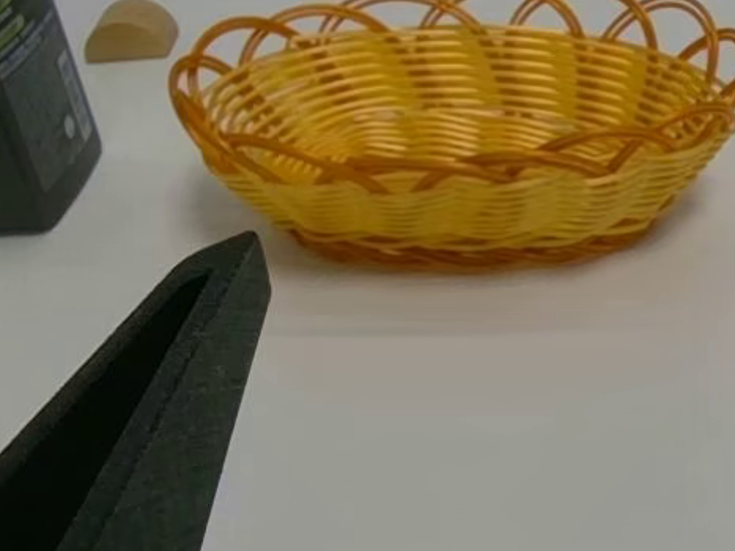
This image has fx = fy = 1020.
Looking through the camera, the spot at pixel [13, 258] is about 36.4 centimetres away.
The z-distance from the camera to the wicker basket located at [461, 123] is 35.8 centimetres.
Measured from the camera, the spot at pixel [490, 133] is 35.3 centimetres away.
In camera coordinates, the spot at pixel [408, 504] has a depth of 24.6 centimetres.
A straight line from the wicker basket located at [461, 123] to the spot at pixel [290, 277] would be 8.3 centimetres long.
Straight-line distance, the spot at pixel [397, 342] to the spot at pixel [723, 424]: 9.5 centimetres.
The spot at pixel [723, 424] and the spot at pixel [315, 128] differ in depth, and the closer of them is the spot at pixel [723, 424].
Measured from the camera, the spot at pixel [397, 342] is 29.5 centimetres away.
